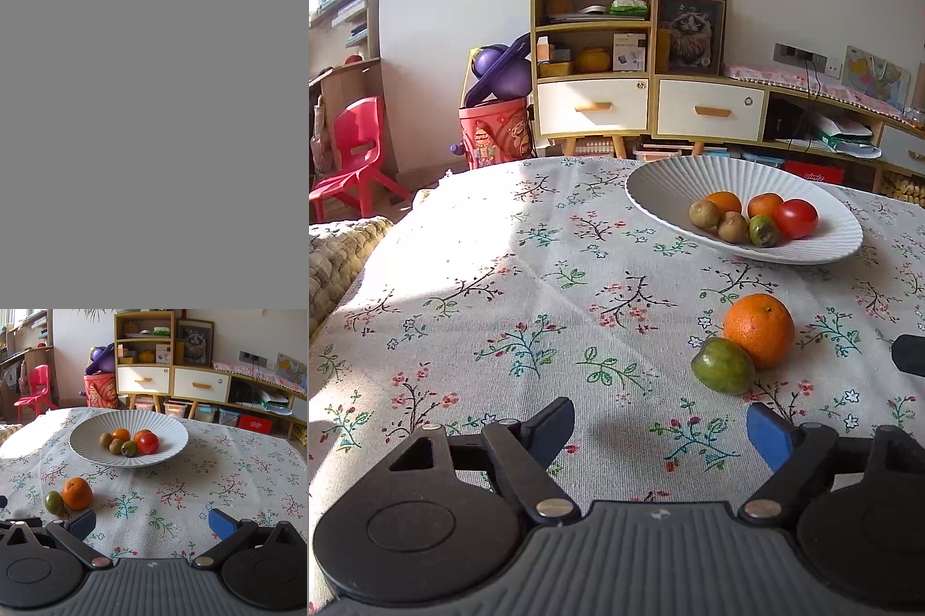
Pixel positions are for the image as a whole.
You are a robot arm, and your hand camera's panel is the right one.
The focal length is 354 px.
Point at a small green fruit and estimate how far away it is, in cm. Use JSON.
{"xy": [722, 365], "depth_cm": 17.1}
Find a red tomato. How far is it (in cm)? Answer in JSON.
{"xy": [795, 218], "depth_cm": 27.2}
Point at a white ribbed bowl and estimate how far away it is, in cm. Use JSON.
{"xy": [666, 189], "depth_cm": 31.3}
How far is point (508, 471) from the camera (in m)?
0.072
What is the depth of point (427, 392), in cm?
16.6
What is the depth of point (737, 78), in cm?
99.4
